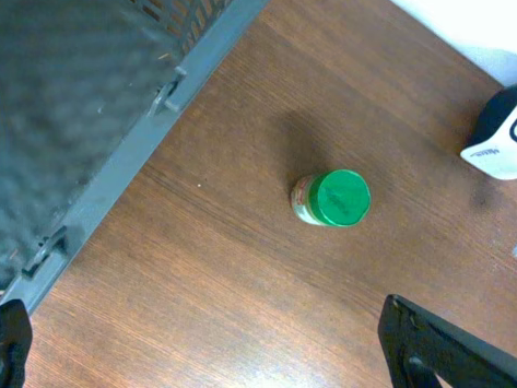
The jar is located 0.343 m from the end effector's fingertips.
